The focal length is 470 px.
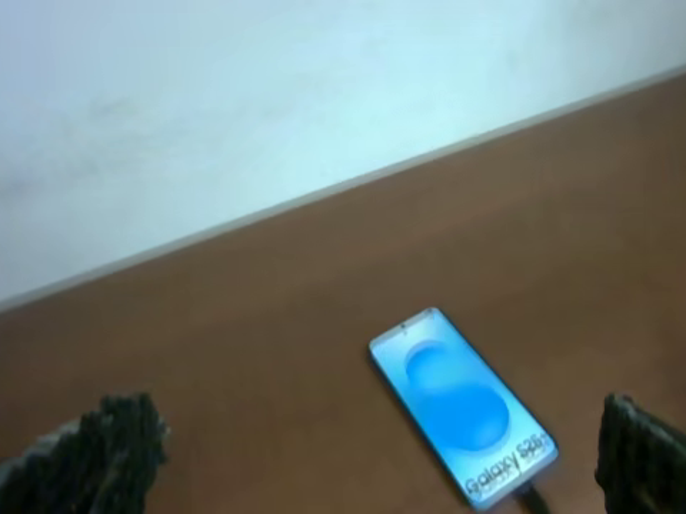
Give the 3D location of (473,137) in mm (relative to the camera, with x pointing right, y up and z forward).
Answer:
(179, 162, 617)

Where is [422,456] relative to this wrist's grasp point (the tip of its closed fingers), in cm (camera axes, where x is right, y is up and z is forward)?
(5.0, -11.2, 24.0)

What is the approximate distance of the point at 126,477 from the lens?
0.088 m

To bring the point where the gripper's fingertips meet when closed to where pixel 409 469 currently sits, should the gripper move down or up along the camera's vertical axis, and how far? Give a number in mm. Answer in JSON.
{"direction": "down", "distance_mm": 120}

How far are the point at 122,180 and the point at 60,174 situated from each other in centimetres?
5.4

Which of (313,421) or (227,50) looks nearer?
(313,421)

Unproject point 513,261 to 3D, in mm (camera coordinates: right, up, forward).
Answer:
(172, -5, 452)

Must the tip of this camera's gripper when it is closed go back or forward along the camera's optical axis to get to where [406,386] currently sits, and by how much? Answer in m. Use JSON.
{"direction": "forward", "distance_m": 0.277}

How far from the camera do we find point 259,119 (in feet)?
1.694

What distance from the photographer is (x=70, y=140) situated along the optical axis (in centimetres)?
47.6

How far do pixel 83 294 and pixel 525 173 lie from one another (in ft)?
1.764

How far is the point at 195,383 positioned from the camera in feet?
1.409

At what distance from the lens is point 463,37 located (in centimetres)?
52.8

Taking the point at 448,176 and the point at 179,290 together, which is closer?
the point at 179,290

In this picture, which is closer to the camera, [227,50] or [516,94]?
[227,50]

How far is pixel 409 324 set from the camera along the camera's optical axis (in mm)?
415

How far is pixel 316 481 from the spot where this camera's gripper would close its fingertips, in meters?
0.280

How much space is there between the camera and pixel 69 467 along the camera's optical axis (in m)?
0.074

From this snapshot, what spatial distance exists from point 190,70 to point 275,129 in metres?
0.103

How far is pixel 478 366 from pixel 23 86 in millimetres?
465

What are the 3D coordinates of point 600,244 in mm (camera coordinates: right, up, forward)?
(259, 12, 442)

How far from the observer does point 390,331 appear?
414 mm

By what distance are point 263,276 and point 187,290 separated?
0.085 metres

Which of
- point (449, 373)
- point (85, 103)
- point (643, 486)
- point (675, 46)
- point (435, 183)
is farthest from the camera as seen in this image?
point (675, 46)

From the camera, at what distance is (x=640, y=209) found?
466mm

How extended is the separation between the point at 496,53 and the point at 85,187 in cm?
49.0

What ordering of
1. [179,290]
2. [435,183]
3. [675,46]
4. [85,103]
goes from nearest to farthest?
[85,103], [179,290], [435,183], [675,46]
